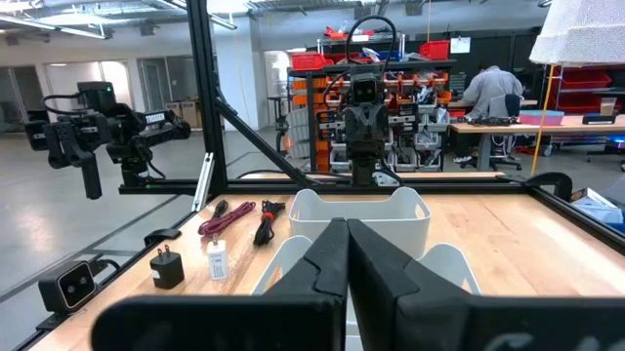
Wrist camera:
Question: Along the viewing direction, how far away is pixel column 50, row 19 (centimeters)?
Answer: 446.7 cm

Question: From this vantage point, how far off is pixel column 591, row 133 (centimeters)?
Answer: 206.8 cm

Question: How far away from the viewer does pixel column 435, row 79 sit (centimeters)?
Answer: 223.5 cm

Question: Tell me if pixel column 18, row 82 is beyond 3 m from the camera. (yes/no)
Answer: yes

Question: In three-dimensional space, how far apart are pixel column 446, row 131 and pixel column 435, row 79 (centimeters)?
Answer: 40.1 cm

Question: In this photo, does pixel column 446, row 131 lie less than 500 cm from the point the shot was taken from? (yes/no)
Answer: yes

